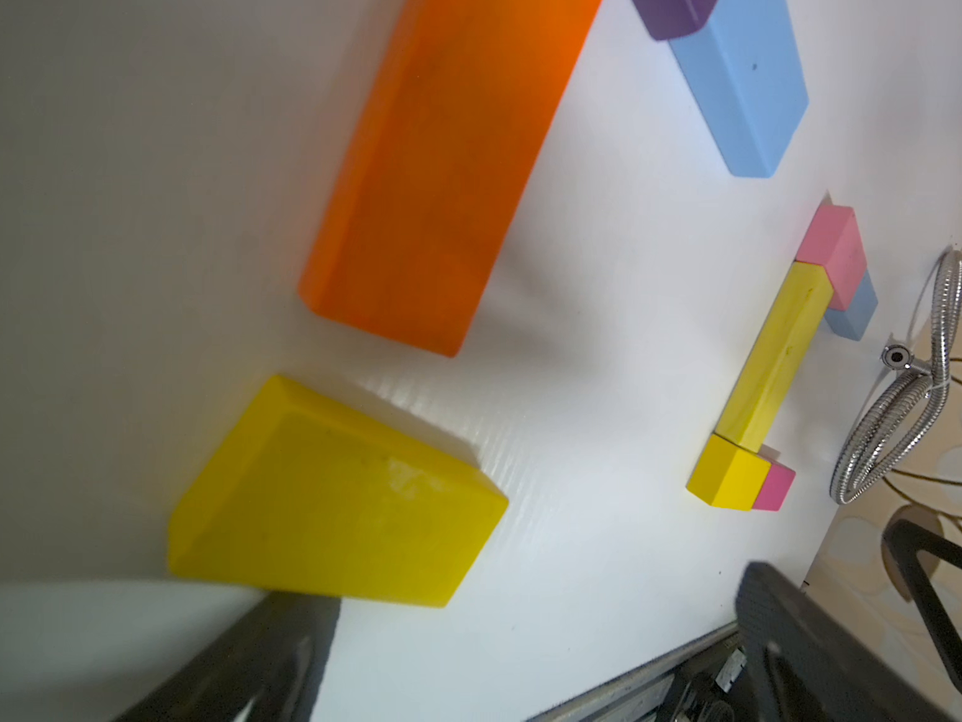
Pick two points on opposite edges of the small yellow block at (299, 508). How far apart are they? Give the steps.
True size ≈ 6.0 cm
Edge pixels: (207, 464), (459, 585)
Apparent size = √((459 − 207)² + (585 − 464)²) = 280 px
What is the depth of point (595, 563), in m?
0.174
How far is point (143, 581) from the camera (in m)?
0.074
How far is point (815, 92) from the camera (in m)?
0.167
